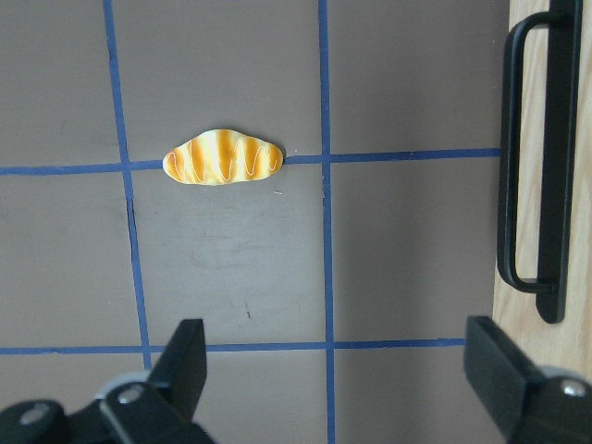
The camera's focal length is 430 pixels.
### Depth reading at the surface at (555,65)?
Close to 27.4 cm.

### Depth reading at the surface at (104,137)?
Close to 50.7 cm.

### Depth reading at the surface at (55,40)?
Close to 48.6 cm.

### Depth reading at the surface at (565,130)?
Close to 26.8 cm.

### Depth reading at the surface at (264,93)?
Close to 49.3 cm.

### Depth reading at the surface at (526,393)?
Close to 10.7 cm.

